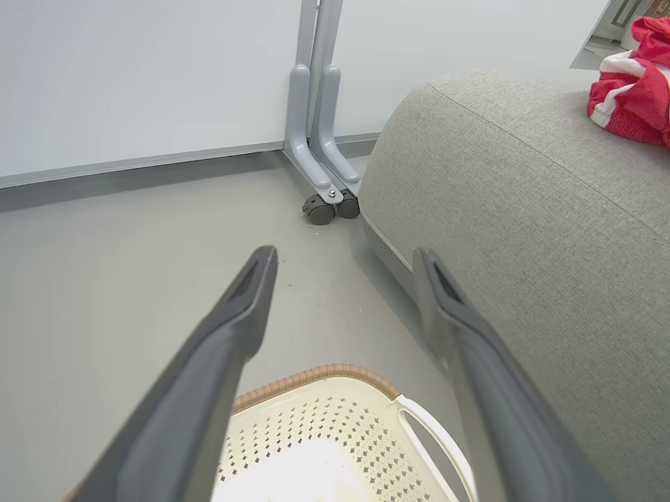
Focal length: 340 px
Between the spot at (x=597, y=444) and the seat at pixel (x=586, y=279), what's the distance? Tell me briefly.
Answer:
Roughly 16.5cm.
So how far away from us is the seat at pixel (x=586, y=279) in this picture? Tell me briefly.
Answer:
Depth: 29.8cm.
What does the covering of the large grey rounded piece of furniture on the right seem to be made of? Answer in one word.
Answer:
Fabric
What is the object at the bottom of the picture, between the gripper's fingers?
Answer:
It is a cream-coloured basket with small holes and a brown rim.
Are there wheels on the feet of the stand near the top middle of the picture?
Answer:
Yes, there are dark caster wheels on its feet.
